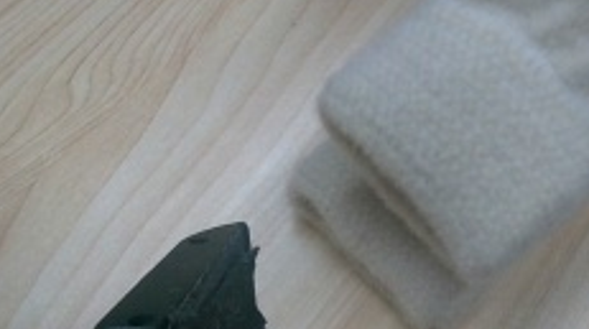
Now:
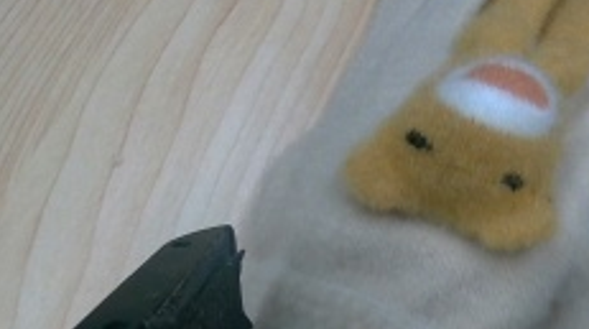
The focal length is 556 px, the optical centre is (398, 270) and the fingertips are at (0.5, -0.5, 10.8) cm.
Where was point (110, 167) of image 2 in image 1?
[289, 26]
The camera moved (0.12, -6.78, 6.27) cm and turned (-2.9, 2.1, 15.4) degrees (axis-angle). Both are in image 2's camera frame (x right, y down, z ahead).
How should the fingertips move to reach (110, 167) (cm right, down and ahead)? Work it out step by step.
Same point in image 1: (289, 26)
Lens distortion: small
Without the rotation = (289, 26) rotated by (2.9, -2.1, -15.4) degrees = (198, 31)
Disparity in y = 31 - 167 = -136 px
Pixels from centre = 31 - 270 = -239 px
Depth = (focal length × move down - pixels from centre × move ahead) / disparity = (556 × (-6.78) - (-239) × 6.27) / (-136) = (-3769.68 - (-1498.53)) / (-136) = -2271.15 / (-136) = 16.7 cm
Right of the camera = (x - centre x) × depth / focal length = (110 - 398) × 16.7 / 556 = -8.7 cm
Down from the camera = (y - centre y) × depth / focal length = (167 - 270) × 16.7 / 556 = -3.1 cm
Offset = (right, down, depth) - fingertips = (-8.7, -3.1, 16.7) - (0.5, -0.5, 10.8) = (-9.2, -2.6, 5.9) cm
Between the fingers? no
